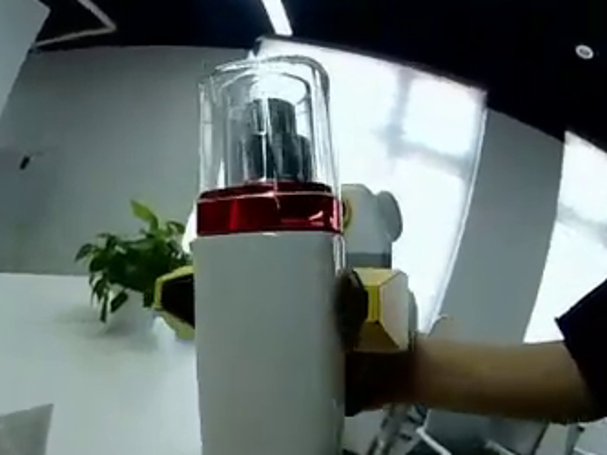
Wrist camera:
Find the distance between the spot at pixel (115, 335) and the camera.
Answer:
I'd estimate 0.92 meters.
How far does the spot at pixel (0, 202) lie from the point of view of this shot?
Answer:
Depth: 2.77 meters.
please estimate depth for the spot at pixel (361, 53)
Answer:
That's 2.67 meters.
Distance from the spot at pixel (53, 144) to the spot at pixel (115, 335)?
Answer:
That's roughly 2.73 meters.
